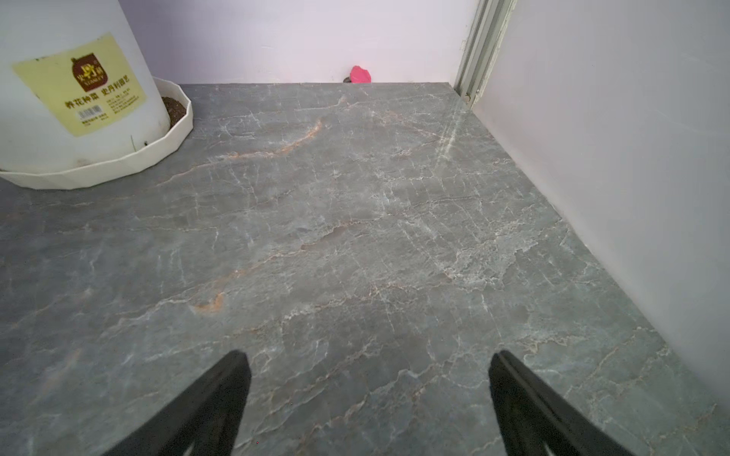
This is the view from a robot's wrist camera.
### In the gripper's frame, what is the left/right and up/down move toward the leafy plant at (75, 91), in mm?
Go 211 mm to the left and 84 mm up.

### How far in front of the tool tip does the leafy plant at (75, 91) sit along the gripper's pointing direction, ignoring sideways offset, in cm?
14 cm in the pointing direction.

